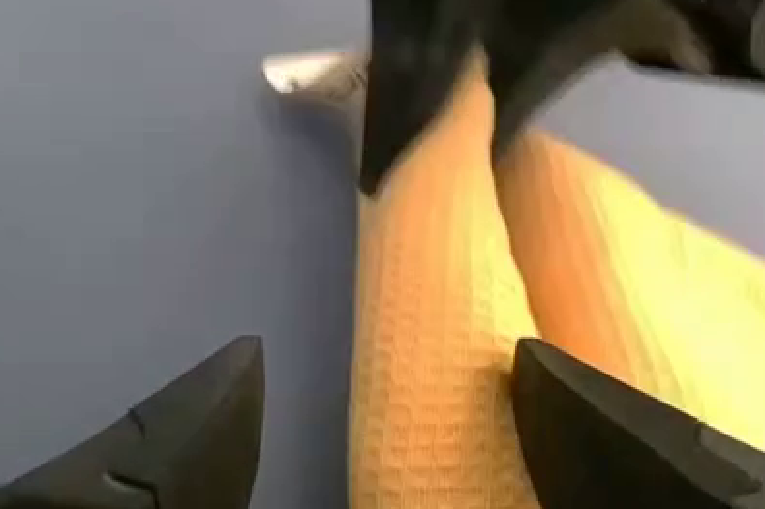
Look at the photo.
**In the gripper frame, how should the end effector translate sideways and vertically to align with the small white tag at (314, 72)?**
1.6 centimetres to the left and 3.8 centimetres up

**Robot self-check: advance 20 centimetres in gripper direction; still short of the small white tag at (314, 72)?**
No

